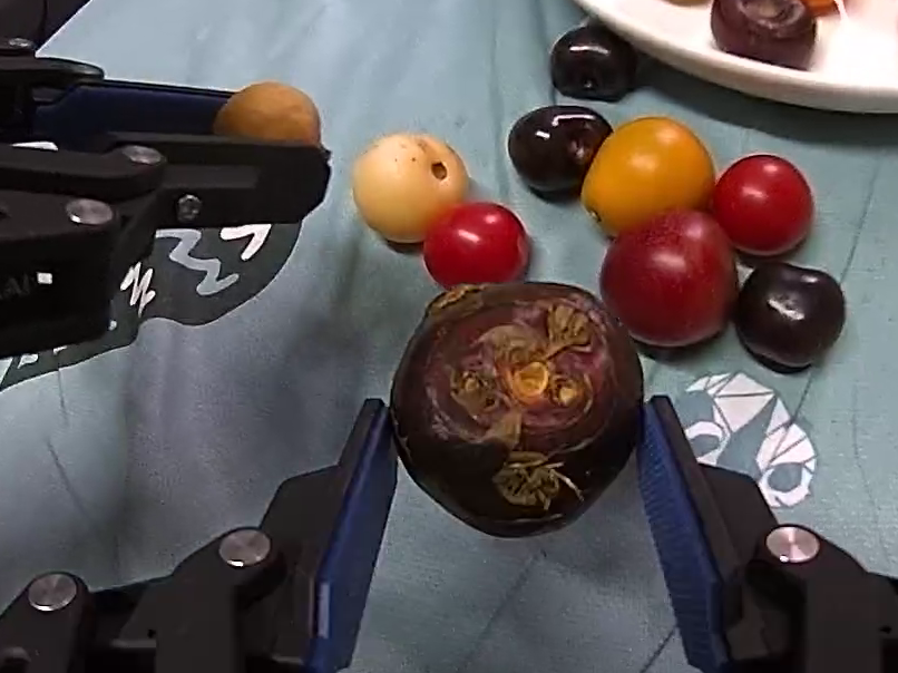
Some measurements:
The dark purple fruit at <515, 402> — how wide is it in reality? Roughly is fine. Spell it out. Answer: Four centimetres.
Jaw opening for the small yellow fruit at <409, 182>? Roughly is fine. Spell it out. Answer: Four centimetres.
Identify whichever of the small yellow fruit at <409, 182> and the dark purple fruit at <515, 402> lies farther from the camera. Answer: The small yellow fruit.
